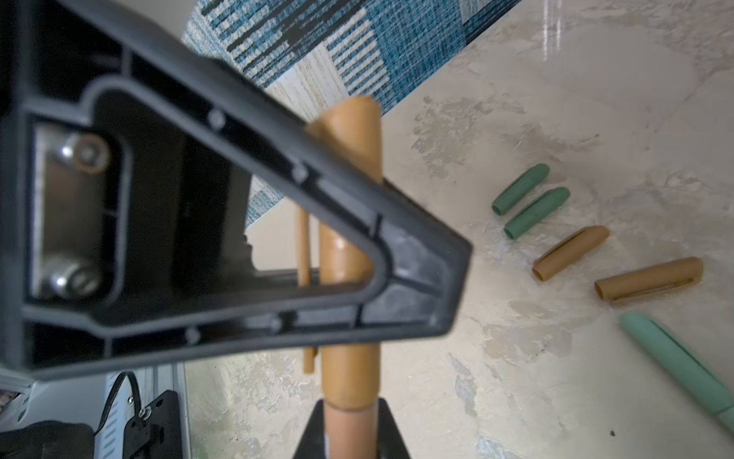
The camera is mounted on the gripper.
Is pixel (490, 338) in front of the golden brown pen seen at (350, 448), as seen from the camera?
no

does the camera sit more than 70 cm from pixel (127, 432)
no

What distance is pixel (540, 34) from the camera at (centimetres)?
~40.7 cm

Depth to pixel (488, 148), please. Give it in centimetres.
~34.4 cm

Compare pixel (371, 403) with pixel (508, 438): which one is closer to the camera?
pixel (371, 403)

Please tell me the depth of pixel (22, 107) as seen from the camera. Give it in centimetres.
~4.7 cm

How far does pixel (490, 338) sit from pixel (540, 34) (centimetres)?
~36.4 cm

